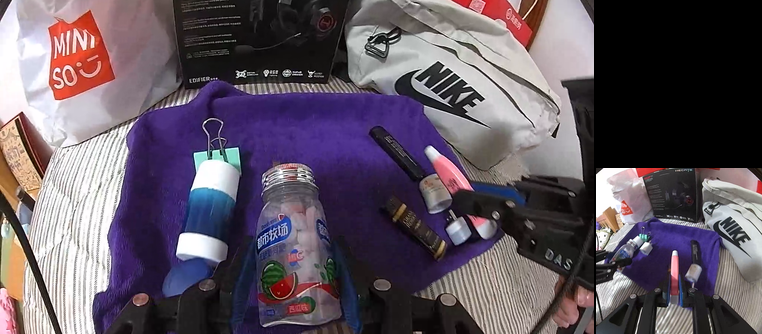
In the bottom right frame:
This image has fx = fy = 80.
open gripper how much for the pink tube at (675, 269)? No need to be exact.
About 1 centimeter.

